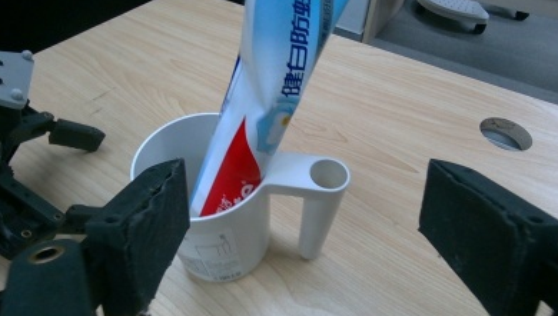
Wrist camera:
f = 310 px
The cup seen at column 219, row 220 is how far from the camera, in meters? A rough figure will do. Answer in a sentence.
The depth of the cup seen at column 219, row 220 is 0.15m.

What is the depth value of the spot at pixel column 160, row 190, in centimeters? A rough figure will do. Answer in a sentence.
Relative to the camera, the spot at pixel column 160, row 190 sits at a depth of 8cm.

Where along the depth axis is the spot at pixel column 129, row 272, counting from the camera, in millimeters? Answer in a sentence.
The range from the camera to the spot at pixel column 129, row 272 is 62mm.

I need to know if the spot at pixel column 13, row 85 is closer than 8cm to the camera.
nope

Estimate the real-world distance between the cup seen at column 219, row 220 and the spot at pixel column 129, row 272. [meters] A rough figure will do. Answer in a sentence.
The distance separating the cup seen at column 219, row 220 and the spot at pixel column 129, row 272 is roughly 0.09m.

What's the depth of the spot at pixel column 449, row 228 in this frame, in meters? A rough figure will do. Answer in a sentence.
The spot at pixel column 449, row 228 appears at a camera distance of 0.08m.

